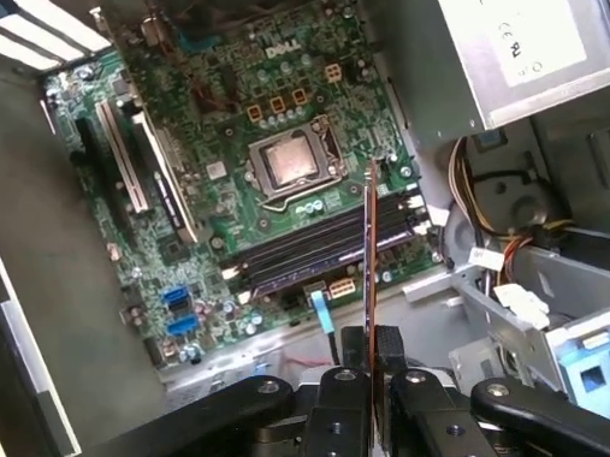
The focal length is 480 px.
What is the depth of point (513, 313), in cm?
27.1
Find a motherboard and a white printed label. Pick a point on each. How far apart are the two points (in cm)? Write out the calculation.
Motherboard: pixel (223, 150), depth ≈ 36.9 cm
White printed label: pixel (532, 28), depth ≈ 23.3 cm
Offset in the image plane ≈ 18.9 cm
Depth offset = 36.9 − 23.3 = 13.6 cm
Straight-line distance = √(offset in the image plane² + depth offset²) = √(18.9² + 13.6²) = 23.3 cm
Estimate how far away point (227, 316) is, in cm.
37.4
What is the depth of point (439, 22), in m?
0.239
